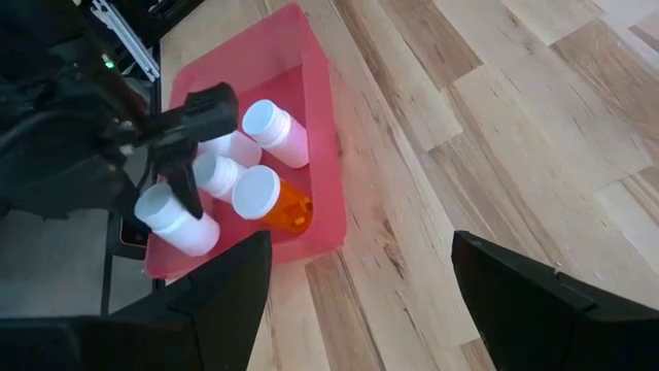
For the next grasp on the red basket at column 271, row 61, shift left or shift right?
left
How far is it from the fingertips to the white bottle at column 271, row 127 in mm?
about 205 millimeters
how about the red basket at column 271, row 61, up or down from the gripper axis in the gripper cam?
up
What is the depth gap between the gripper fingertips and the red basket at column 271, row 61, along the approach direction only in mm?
about 329 millimeters
